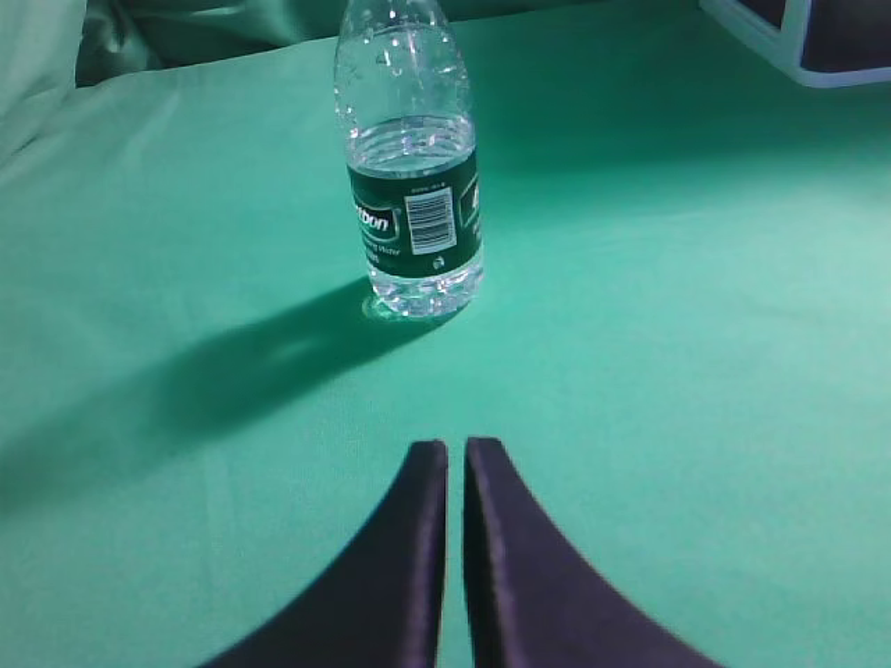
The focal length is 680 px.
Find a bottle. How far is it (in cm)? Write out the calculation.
Location: (400, 73)
Endpoints: (348, 163), (475, 148)
Span in pixels = √((475 - 348)² + (163 - 148)²) = 128 px
Actual span ≈ 5.7 cm
Distance = focal length · actual span / span in pixels = 680 · 5.7 / 128 = 30.3 cm
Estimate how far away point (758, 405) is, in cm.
28.7
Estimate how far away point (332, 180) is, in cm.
48.4
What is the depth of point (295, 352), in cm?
34.6
